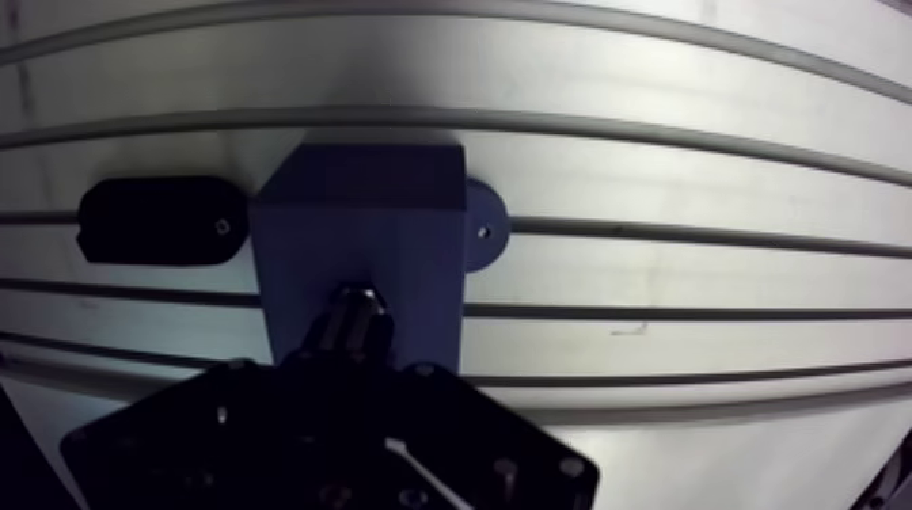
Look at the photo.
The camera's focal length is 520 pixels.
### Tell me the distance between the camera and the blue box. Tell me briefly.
Roughly 0.17m.

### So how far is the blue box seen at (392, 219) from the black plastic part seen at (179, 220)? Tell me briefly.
Estimated: 0.13m.

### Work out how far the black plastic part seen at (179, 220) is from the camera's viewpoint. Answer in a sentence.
It's 0.23m away.

